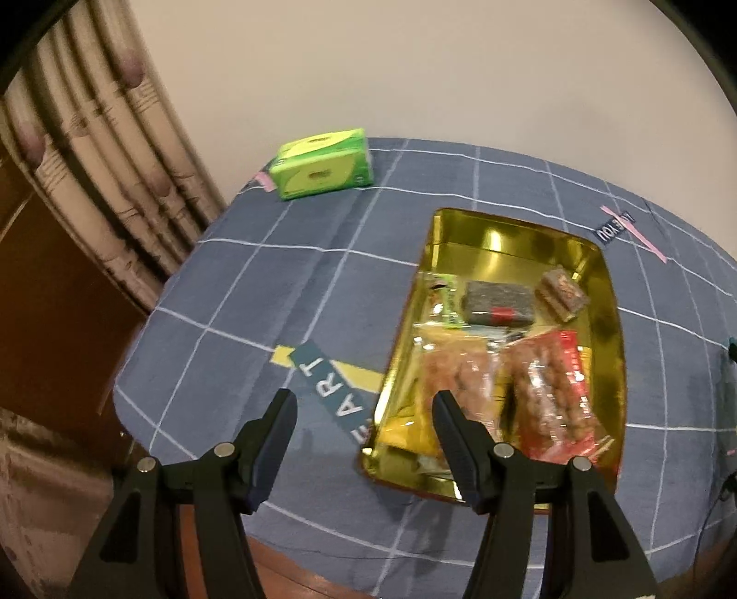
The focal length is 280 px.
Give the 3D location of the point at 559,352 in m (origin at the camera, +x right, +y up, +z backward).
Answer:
(0.131, -0.023, -0.155)

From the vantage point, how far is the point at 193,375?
9.91 inches

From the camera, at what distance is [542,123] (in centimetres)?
31.3

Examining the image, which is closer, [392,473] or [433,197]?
[392,473]

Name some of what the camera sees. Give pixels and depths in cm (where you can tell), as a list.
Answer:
- red bag [553,392]: 14.5 cm
- small brown box [564,293]: 20.8 cm
- green tissue box [323,164]: 33.2 cm
- gold tin tray [609,296]
- curtain [92,161]
- green packet [445,295]: 22.9 cm

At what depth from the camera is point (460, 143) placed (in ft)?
1.33

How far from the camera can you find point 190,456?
0.21 metres

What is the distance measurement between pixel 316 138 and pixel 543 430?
1.426 feet

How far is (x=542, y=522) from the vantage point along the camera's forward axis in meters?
0.14

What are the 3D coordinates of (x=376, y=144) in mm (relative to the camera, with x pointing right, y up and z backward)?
(24, 309, -437)

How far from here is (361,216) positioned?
32.9 cm

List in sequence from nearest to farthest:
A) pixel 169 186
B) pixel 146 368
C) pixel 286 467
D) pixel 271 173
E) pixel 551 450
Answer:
pixel 551 450
pixel 286 467
pixel 146 368
pixel 271 173
pixel 169 186

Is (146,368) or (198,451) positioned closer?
(198,451)

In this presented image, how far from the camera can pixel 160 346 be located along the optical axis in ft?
0.92

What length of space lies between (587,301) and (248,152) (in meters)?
0.74

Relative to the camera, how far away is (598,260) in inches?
7.82

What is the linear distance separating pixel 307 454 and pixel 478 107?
52.7 cm

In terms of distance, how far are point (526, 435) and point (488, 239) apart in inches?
7.53
